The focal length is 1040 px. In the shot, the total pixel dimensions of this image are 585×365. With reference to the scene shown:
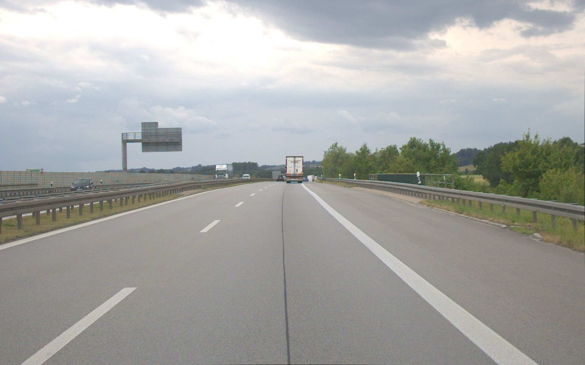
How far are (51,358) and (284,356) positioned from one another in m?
1.88

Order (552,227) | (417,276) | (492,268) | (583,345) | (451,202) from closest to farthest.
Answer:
(583,345), (417,276), (492,268), (552,227), (451,202)

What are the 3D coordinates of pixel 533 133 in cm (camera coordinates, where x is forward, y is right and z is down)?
(4461, 1037, -192)

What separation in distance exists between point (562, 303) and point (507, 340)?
9.20 ft

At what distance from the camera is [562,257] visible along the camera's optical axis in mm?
18010

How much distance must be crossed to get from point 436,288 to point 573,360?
5135 millimetres

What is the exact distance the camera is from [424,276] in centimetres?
1493

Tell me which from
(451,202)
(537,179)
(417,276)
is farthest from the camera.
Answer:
(537,179)

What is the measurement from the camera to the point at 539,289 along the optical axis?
1329 centimetres

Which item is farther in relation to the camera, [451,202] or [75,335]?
[451,202]

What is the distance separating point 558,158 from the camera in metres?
43.4

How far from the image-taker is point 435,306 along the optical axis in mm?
11696

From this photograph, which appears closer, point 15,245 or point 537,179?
point 15,245

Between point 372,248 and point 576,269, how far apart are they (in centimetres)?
485

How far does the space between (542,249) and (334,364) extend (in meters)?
12.4

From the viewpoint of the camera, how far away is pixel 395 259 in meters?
17.7

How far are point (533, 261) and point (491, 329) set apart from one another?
24.9 feet

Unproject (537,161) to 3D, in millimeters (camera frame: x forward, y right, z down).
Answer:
(43789, 10341, -705)

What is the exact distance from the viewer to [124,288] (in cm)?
1340

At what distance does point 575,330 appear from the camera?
32.6 ft

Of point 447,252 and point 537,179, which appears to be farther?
point 537,179

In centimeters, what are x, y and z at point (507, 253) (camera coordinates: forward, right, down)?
(1892, 393, 134)

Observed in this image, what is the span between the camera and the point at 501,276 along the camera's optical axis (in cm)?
1490
